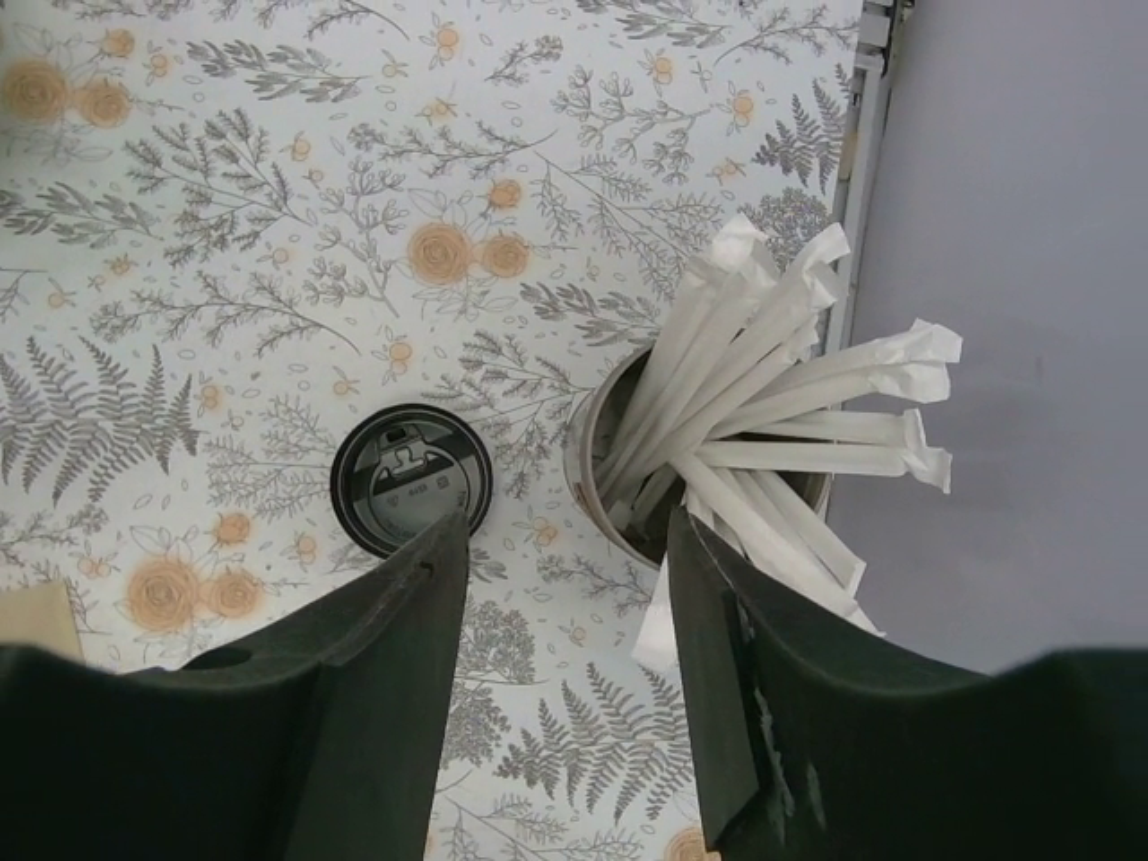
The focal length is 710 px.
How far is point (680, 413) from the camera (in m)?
0.311
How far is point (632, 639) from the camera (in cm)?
44.1
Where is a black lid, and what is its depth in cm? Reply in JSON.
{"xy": [413, 465], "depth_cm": 42.0}
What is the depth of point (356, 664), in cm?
7.5
